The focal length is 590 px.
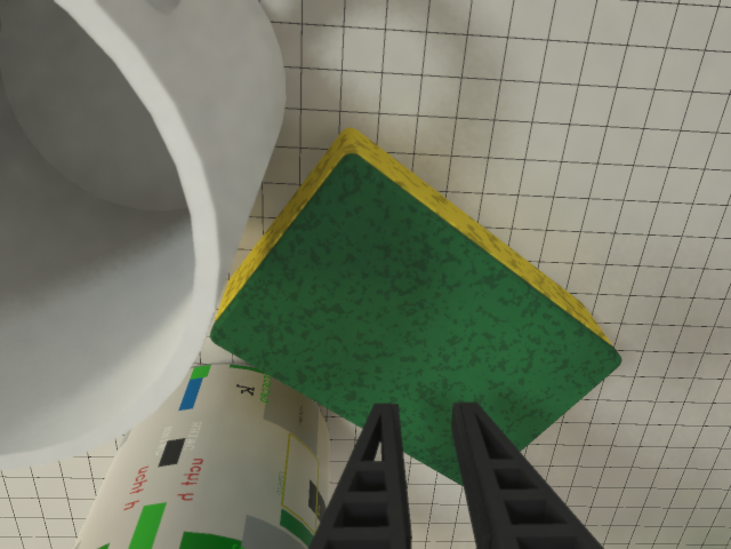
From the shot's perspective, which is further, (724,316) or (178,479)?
(724,316)

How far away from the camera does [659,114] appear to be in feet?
0.583

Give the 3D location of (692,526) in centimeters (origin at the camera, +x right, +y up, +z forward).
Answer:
(14.5, -11.1, 26.3)

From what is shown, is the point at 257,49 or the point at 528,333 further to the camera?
the point at 528,333

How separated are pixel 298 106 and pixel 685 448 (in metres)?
0.203

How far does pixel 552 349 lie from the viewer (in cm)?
17.4

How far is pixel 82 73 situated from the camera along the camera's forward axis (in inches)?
6.39

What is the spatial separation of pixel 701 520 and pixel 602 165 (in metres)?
0.178

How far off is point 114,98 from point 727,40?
6.83 inches

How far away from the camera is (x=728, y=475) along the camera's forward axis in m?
0.249

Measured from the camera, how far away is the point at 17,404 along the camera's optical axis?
0.101 metres

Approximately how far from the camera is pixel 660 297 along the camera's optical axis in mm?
207

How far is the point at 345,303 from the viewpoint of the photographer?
0.540ft

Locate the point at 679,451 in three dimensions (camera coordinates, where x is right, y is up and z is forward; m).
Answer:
(0.127, -0.072, 0.241)

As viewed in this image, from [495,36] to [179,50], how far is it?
0.113m

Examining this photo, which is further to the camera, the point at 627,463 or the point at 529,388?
the point at 627,463

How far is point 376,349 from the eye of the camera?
0.564 ft

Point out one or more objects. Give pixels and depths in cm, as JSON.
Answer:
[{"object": "mug", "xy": [120, 203], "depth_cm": 18.0}, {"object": "sponge", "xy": [407, 309], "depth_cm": 16.6}]
